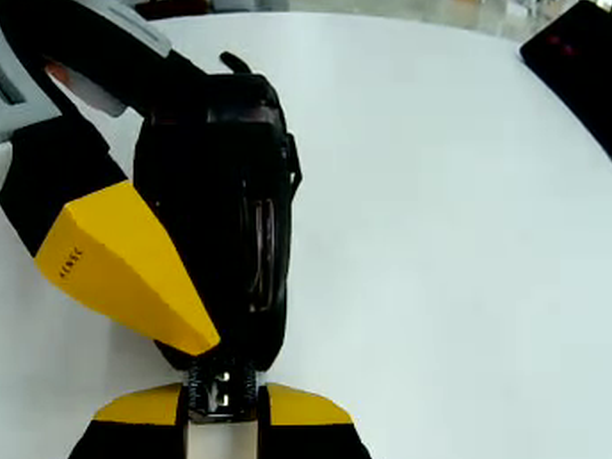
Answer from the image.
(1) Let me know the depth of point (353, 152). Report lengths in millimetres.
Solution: 231mm
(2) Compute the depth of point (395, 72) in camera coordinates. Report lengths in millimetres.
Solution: 314mm
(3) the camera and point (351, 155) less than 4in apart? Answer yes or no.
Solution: no
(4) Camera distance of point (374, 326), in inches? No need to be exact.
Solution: 6in
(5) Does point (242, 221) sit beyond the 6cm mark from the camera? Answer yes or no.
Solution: yes
